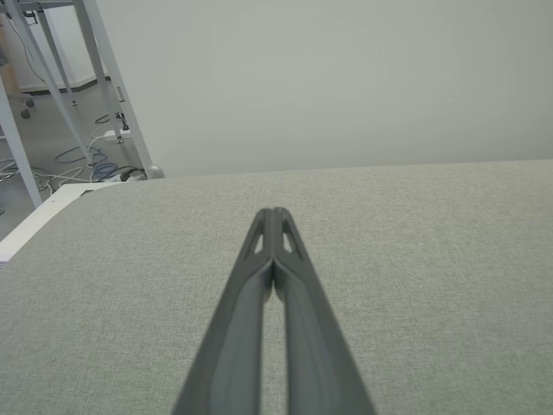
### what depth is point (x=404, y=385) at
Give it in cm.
Roughly 20.9 cm.

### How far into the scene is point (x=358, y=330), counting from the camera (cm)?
24.0 cm from the camera.

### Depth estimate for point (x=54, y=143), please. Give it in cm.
That's 159.2 cm.

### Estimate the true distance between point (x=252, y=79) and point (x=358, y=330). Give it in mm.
It's about 534 mm.

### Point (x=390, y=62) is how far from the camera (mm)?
Close to 558 mm.

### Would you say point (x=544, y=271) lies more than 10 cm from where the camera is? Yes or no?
yes

